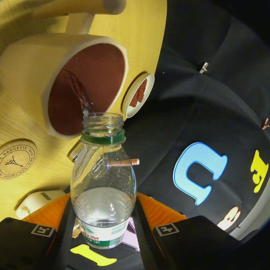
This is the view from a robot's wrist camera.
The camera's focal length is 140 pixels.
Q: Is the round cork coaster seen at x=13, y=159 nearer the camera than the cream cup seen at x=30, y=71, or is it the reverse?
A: The cream cup
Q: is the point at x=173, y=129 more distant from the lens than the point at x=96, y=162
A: Yes
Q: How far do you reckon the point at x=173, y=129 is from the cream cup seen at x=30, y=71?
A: 69.4 centimeters
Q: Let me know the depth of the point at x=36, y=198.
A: 22.6 centimeters
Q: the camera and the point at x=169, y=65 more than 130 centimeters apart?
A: No
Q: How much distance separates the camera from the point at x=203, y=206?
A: 57.3 centimeters
